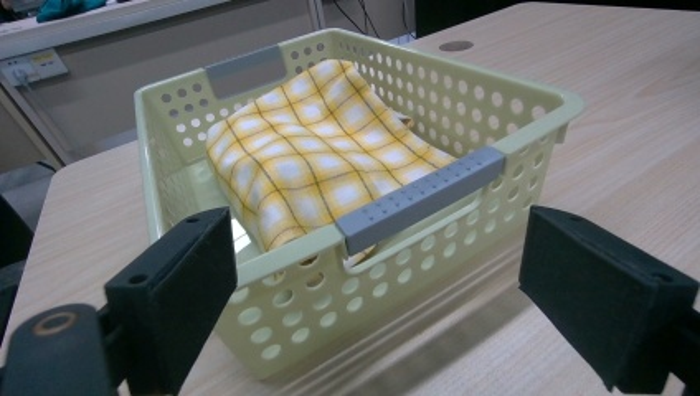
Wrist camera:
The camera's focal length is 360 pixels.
distance camera the point at (x=387, y=103) Looks like 33.7 cm.
Between the point at (x=543, y=129) and the grey handle seen at (x=421, y=198), what's the distance? Close to 7.2 cm.
Tell me the distance from the viewpoint to the grey handle seen at (x=421, y=198). About 13.9 cm.
In this picture, how far from the camera is the point at (x=543, y=129)? I'd estimate 16.3 cm.
distance from camera to the point at (x=35, y=365)? 5.0 cm, roughly.
What distance is the point at (x=537, y=134) from the camera at? Its depth is about 16.1 cm.
From the camera's point of view, which is nearer: the point at (x=177, y=251) or the point at (x=355, y=330)? The point at (x=177, y=251) is nearer the lens.
